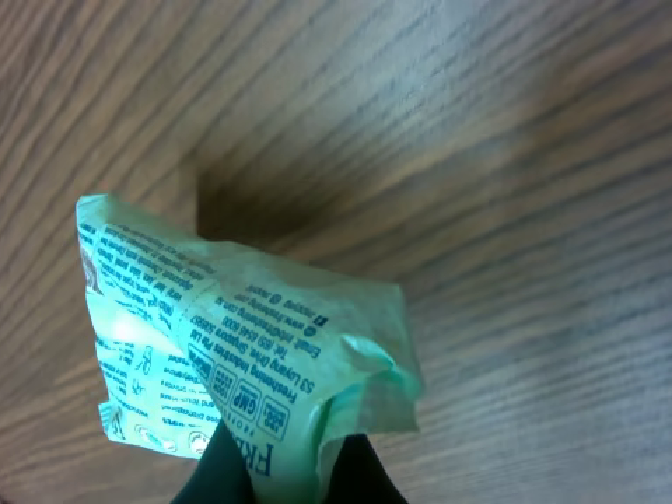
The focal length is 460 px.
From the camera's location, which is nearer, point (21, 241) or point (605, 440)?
point (605, 440)

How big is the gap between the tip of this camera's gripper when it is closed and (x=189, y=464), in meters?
0.173

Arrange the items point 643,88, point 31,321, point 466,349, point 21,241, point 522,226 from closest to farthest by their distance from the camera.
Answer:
point 643,88, point 522,226, point 466,349, point 21,241, point 31,321

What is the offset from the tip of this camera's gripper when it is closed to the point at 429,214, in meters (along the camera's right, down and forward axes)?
(0.037, -0.046, 0.055)

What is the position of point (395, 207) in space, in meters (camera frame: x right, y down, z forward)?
(0.019, -0.015, 0.152)

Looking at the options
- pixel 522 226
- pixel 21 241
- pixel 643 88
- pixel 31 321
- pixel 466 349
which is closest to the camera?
pixel 643 88

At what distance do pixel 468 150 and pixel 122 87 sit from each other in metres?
0.126

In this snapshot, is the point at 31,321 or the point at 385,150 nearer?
the point at 385,150

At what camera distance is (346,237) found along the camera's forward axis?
0.526ft

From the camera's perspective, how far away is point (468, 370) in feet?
0.543

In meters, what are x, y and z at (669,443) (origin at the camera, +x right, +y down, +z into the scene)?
(0.108, 0.062, 0.154)

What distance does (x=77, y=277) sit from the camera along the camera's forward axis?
208 mm

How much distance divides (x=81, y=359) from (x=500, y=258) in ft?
0.687

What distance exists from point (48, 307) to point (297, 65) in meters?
0.179

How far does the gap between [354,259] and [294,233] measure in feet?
0.079

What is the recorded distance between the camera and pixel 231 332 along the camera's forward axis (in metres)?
0.078

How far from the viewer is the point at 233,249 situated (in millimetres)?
99

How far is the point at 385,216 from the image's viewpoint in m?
0.154

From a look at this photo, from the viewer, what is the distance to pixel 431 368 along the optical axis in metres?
0.170

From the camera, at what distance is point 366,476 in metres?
0.062

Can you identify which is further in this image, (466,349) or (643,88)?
(466,349)

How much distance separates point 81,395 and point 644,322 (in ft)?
0.850

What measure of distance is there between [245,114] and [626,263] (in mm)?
128

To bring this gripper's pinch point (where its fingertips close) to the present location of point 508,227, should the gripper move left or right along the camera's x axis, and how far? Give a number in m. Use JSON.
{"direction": "right", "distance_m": 0.060}

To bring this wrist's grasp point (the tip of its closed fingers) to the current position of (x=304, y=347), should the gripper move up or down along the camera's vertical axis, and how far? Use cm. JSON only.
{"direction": "up", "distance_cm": 1.9}

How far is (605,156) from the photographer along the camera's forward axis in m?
0.129

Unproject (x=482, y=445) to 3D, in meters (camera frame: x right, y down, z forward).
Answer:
(0.055, 0.073, 0.175)
